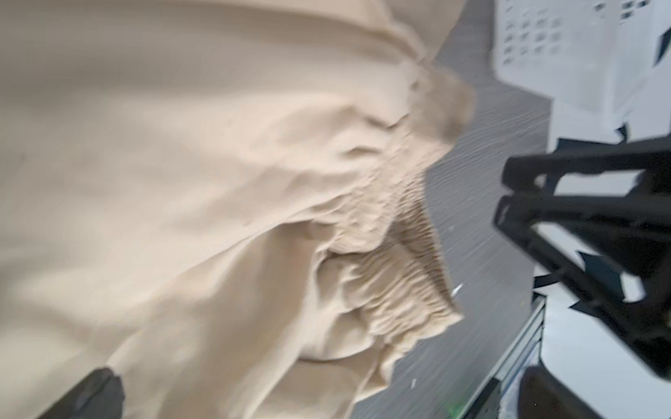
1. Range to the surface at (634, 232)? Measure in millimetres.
154 mm
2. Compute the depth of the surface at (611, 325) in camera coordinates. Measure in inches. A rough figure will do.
7 in
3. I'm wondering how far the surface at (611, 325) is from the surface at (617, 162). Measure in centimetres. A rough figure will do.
6 cm
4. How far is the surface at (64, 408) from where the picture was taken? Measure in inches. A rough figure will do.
3 in
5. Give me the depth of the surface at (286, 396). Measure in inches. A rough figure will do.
8 in
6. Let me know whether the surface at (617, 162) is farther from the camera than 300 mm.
nope
